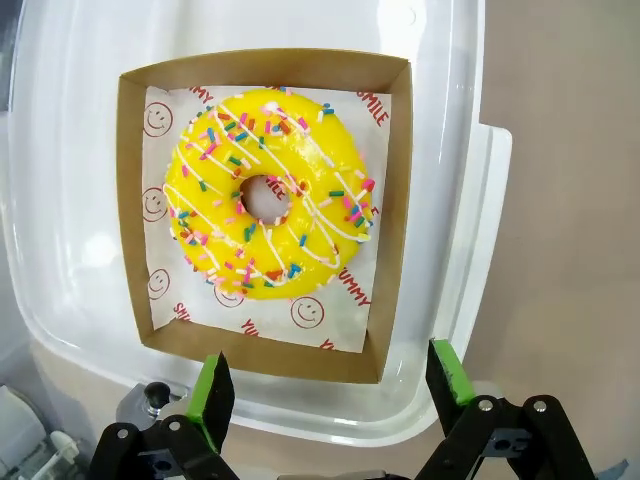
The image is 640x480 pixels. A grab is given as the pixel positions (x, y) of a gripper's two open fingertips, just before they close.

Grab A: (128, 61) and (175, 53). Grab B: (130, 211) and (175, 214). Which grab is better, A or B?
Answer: B

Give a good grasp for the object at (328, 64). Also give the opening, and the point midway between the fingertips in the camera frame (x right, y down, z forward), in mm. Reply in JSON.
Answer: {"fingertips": [[219, 297], [223, 375]], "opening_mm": 52, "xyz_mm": [-54, 52, 192]}

